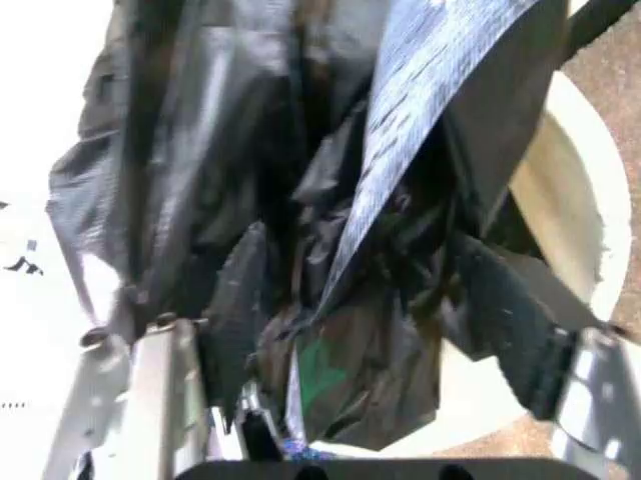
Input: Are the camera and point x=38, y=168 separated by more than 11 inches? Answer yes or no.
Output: yes
